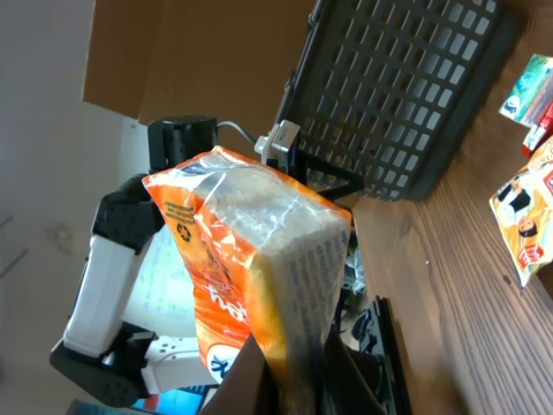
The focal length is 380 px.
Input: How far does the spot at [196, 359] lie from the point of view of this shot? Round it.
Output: 0.5 meters
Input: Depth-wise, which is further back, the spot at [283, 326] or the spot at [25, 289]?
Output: the spot at [25, 289]
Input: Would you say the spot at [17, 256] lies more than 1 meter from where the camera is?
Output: yes
